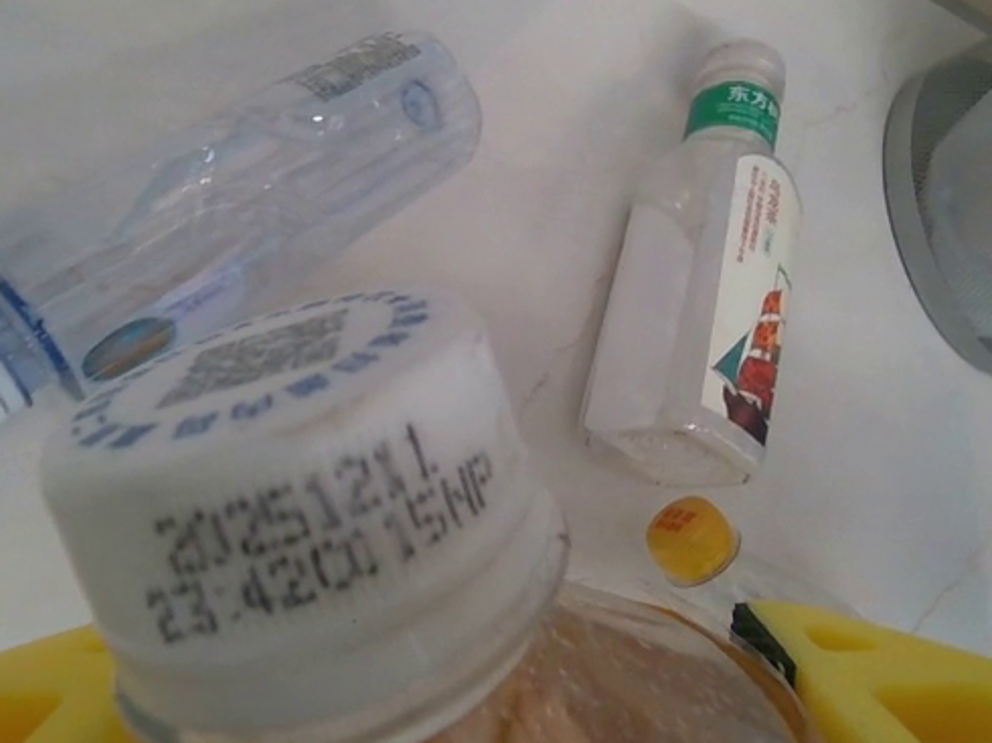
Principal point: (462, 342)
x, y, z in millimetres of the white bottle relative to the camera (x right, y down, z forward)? (86, -6, 283)
